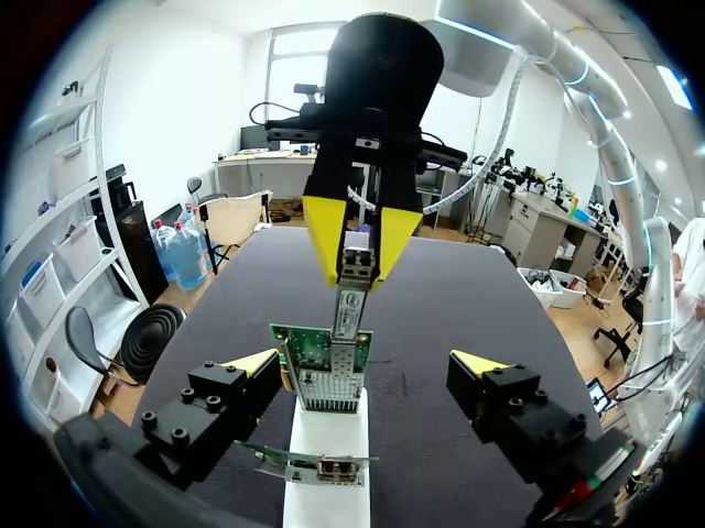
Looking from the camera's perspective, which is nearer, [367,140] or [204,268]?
[367,140]

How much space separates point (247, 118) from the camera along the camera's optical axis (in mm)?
2365

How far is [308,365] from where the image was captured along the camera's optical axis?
0.16 m

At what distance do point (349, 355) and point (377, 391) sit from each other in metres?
0.14

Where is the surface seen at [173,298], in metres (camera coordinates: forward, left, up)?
(1.287, 1.413, -0.221)

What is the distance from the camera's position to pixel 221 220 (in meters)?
1.13

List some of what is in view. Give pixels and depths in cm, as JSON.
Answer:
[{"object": "green network card", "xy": [322, 353], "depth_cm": 15.1}, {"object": "silver optical module", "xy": [349, 295], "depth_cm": 11.9}]

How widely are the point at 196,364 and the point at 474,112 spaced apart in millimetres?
3243

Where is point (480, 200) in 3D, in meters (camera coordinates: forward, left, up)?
(2.286, -1.316, 0.767)

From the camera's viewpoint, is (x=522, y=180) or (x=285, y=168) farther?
(x=285, y=168)

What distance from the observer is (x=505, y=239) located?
6.008ft

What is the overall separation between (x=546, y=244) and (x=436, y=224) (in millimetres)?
1485

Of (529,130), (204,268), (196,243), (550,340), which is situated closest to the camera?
(550,340)

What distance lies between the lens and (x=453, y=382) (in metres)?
0.10

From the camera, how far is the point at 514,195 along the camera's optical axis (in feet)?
5.31

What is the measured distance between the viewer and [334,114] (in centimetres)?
13.0

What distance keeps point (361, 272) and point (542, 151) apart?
3.40 metres

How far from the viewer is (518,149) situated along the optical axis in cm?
213.7
